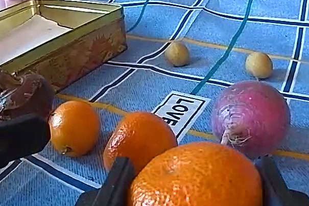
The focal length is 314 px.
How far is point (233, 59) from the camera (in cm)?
34.7
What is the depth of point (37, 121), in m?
0.124
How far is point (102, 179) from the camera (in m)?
0.189
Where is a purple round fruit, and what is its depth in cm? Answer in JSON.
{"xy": [249, 116], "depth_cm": 18.3}
